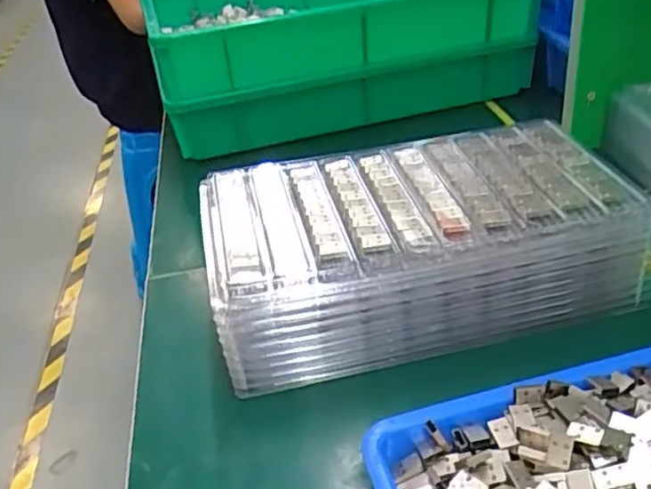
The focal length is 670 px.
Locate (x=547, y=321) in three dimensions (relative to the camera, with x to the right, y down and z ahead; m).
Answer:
(0.153, 0.053, 0.454)

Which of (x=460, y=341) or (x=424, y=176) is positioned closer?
(x=460, y=341)

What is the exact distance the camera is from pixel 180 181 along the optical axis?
0.75 meters

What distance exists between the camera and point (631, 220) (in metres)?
0.43

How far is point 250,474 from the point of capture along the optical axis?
38.9cm

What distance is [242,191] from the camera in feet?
1.74

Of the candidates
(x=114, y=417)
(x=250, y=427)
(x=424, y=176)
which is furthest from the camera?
(x=114, y=417)

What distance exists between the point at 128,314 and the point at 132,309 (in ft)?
0.06

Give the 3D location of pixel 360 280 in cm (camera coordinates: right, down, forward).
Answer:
(2.1, 2.2, 40.8)

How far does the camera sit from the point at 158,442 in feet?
1.35

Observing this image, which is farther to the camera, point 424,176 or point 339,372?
point 424,176

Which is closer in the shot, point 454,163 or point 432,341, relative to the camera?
point 432,341

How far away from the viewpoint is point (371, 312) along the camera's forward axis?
0.42 metres

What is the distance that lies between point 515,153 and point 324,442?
0.27 metres

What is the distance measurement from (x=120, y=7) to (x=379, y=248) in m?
1.09

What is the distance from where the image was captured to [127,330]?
2052mm

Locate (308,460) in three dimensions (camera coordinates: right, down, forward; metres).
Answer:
(-0.010, 0.129, 0.396)

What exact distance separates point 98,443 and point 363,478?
64.28 inches

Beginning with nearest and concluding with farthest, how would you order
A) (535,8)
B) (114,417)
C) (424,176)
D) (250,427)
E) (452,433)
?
(452,433)
(250,427)
(424,176)
(535,8)
(114,417)

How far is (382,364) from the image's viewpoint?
0.45m

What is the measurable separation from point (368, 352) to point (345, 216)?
9.6cm

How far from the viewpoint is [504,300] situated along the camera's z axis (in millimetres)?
438

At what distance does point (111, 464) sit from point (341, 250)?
1.59 m
